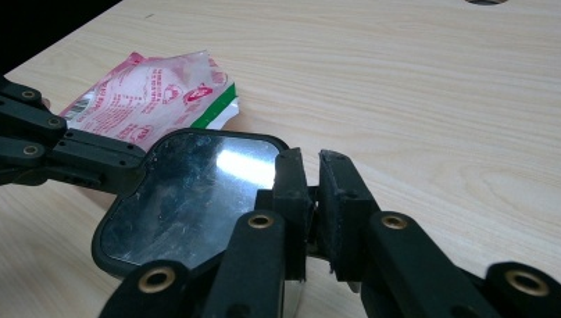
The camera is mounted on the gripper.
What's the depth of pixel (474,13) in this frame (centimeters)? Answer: 31.8 cm
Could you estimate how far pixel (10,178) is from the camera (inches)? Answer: 5.3 in
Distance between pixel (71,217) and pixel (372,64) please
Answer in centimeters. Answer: 30.0 cm
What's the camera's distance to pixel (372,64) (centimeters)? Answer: 29.5 cm
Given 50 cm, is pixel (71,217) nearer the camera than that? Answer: yep
